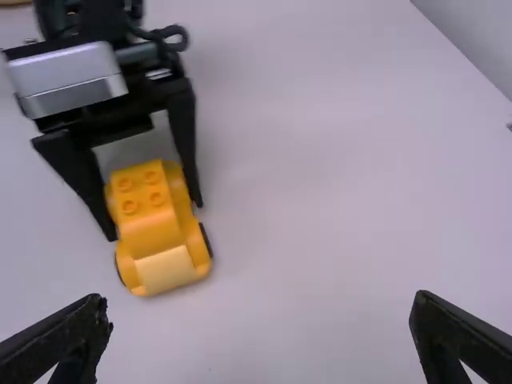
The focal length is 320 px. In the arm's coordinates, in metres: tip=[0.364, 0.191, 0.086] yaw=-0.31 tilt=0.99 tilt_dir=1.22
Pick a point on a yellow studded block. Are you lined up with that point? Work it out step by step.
Yellow studded block: pixel (162, 255)
Going straight down, the gripper lands at: (249, 347)
Gap right in the image ≈ -0.054 m
Gap up in the image ≈ 0.049 m
Image right, in the arm's axes = (cos(yaw), sin(yaw)) = (cos(-0.31), sin(-0.31)) = (0.952, -0.305)
Image up, in the arm's axes = (-sin(yaw), cos(yaw)) = (0.305, 0.952)
Move = gap right × image right + gap up × image up = -0.054 × (0.952, -0.305) + 0.049 × (0.305, 0.952) = (-0.036, 0.063) m
Goal = tip + move = (0.364, 0.191) + (-0.036, 0.063) = (0.328, 0.254) m
Distance to move = √((-0.036)² + 0.063²) = 0.073 m
Lined up (within 0.02 m)? 0.073 ≥ 0.02, so no
